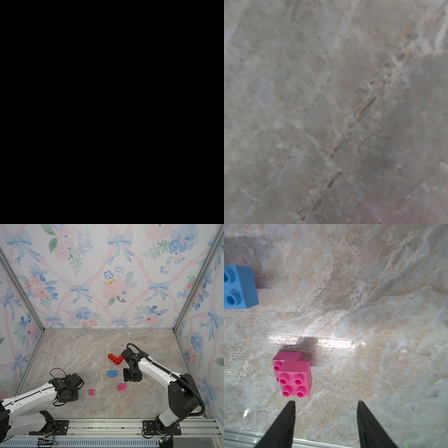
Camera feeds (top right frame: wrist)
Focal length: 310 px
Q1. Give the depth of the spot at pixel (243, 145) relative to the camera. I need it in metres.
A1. 0.104

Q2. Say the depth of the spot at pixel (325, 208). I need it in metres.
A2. 0.102

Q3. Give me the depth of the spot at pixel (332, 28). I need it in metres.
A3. 0.091

